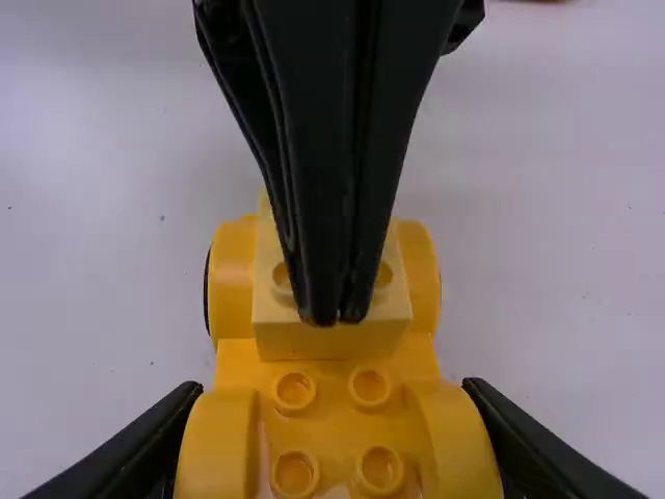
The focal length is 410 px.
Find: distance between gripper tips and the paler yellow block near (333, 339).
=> roughly 1.9 centimeters
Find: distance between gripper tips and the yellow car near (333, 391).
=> roughly 0.8 centimeters
